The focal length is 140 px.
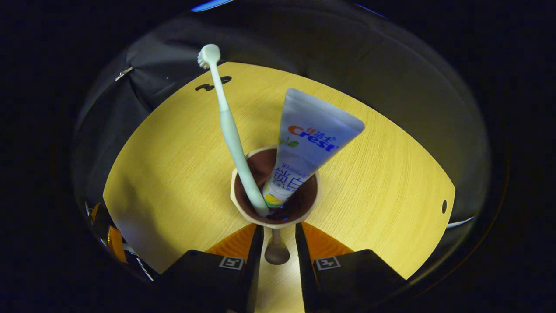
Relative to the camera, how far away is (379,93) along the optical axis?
24.5 centimetres

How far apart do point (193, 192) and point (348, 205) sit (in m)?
0.275

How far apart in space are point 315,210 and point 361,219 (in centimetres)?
9.3

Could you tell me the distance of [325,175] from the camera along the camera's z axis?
228mm

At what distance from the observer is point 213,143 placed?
257mm

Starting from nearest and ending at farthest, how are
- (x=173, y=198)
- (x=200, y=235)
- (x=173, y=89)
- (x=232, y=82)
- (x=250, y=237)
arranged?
(x=250, y=237)
(x=200, y=235)
(x=173, y=198)
(x=232, y=82)
(x=173, y=89)

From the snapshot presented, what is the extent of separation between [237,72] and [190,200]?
45.1 centimetres

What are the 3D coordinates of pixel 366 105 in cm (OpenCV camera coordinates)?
(25.1, -16.6, 31.6)

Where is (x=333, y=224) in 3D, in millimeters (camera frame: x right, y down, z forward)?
(89, 124, 190)

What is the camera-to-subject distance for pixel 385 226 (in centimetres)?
17.8

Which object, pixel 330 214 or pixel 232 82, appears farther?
pixel 232 82

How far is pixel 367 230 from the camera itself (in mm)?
179

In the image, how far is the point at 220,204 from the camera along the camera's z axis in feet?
0.670

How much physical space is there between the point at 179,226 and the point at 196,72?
626 millimetres

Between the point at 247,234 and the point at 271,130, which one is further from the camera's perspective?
the point at 271,130

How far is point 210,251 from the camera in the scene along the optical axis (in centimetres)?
7.0

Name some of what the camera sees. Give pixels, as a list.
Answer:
- cup (243,205)
- handle knob (277,253)

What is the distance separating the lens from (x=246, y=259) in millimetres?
67
